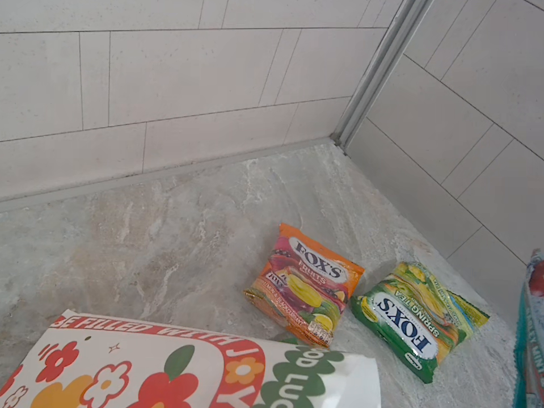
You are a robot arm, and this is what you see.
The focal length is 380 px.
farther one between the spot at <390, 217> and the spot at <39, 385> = spot at <390, 217>
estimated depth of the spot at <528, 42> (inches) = 26.0
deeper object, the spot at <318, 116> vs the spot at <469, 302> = spot at <318, 116>
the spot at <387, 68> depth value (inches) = 31.8
